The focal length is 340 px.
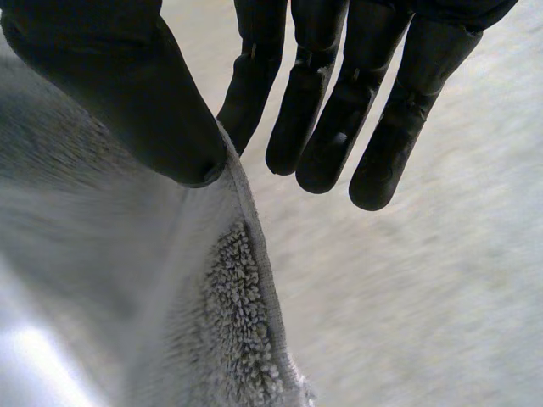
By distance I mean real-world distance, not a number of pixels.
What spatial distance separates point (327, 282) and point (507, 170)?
1.248ft

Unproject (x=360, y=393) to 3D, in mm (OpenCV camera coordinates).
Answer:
(147, 309, 531)

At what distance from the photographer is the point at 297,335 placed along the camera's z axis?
1.857 ft

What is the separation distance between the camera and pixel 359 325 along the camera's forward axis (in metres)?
0.557

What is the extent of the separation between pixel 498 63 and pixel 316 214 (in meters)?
0.468

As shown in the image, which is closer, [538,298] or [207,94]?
[538,298]

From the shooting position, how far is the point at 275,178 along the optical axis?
2.109ft

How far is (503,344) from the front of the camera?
0.522 m

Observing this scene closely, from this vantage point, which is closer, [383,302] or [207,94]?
[383,302]

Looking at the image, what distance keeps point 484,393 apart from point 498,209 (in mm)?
297

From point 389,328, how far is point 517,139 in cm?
41.4

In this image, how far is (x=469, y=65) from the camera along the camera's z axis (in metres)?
0.652

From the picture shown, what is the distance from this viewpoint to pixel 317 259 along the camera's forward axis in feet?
1.949

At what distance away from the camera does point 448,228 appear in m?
0.579

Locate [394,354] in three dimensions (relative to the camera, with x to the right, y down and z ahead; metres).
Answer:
(0.205, 0.250, 0.539)

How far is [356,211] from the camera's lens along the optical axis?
0.608 metres

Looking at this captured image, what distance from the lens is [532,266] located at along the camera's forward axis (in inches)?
21.51

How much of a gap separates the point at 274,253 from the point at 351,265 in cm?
13.8

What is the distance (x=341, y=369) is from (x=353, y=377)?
0.022 metres

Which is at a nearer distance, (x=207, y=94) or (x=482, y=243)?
(x=482, y=243)

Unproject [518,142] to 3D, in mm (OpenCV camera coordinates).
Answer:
(456, -107, 603)
